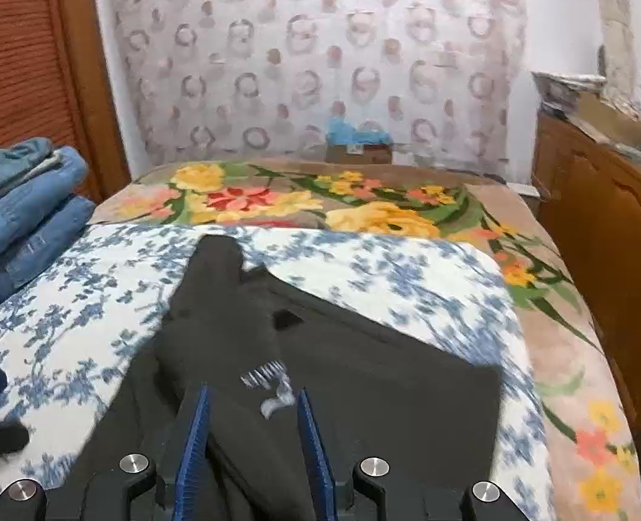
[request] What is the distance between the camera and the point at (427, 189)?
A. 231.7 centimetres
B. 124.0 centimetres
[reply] B
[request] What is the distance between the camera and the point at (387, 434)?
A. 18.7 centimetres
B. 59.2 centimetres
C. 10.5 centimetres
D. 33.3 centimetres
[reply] A
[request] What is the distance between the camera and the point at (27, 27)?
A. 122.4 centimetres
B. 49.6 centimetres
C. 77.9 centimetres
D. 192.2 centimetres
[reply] C
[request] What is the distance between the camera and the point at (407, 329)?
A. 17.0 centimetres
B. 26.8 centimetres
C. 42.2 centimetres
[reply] B
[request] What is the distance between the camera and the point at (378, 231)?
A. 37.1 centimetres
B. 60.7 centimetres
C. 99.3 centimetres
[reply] C
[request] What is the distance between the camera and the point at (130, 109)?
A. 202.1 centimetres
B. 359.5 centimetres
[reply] A
